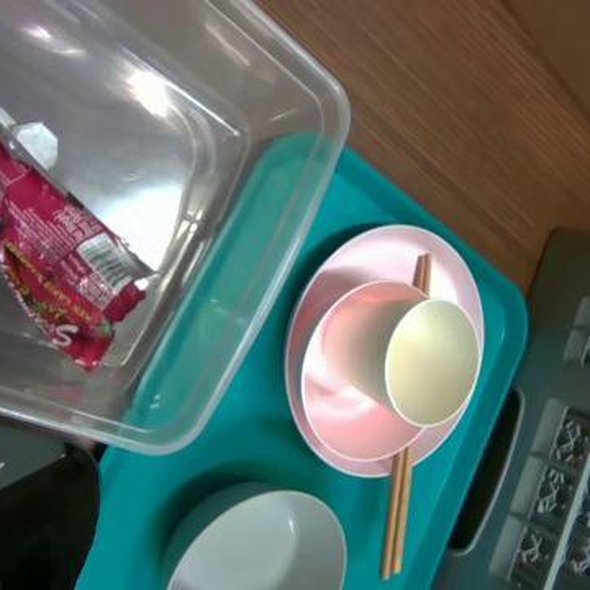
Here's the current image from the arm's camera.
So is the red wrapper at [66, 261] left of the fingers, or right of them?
left

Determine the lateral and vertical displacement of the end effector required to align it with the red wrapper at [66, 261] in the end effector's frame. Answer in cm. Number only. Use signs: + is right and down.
(-14.3, 2.8)

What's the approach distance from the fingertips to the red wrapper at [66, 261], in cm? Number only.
17.3

